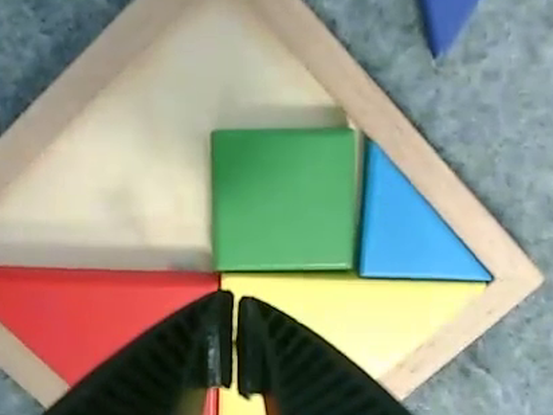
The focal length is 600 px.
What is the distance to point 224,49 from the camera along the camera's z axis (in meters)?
0.151

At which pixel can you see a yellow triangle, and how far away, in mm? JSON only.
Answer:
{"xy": [355, 323], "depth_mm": 157}

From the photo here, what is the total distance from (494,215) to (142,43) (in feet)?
0.330

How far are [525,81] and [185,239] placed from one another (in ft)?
0.318

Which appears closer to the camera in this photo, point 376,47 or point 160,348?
point 160,348

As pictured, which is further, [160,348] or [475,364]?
[475,364]

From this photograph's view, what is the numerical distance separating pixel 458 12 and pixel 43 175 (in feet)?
0.365

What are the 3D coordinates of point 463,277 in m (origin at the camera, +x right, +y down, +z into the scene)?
(0.048, 0.018, 0.155)

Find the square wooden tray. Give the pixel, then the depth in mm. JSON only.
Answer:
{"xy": [101, 74], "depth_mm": 147}

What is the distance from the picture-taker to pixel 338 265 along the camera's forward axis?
15.4cm

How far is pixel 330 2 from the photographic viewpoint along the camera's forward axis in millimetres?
151

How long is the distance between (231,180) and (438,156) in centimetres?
5.2

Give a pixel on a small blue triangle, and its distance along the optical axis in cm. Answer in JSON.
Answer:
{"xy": [411, 227], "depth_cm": 15.3}

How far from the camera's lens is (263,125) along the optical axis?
0.155 m

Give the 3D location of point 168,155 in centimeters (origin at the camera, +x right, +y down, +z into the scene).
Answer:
(-2.8, -1.4, 15.6)

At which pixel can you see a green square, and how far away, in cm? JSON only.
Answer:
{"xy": [283, 199], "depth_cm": 15.1}

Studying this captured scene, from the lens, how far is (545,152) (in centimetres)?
15.8

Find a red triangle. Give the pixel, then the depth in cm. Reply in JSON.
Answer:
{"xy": [87, 302], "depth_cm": 15.5}

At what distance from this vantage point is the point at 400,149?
15.0 cm

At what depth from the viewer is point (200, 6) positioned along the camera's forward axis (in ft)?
0.474

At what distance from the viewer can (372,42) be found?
0.502 feet
